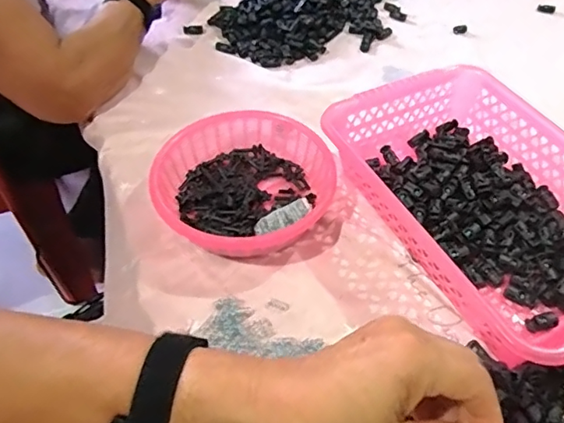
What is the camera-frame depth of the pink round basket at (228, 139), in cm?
51.0
